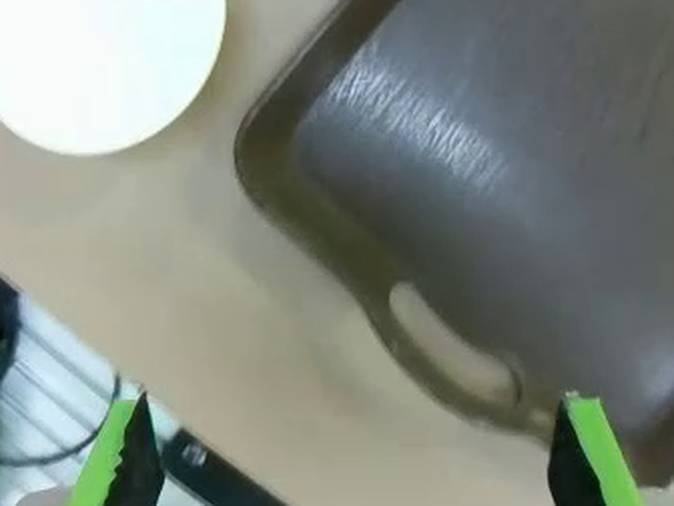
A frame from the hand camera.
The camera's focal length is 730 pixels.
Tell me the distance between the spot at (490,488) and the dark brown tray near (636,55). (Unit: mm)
239 mm
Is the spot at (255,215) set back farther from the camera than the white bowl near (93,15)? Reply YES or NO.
YES
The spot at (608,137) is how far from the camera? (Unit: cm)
33.2 cm
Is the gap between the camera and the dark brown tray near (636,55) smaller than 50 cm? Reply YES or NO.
YES
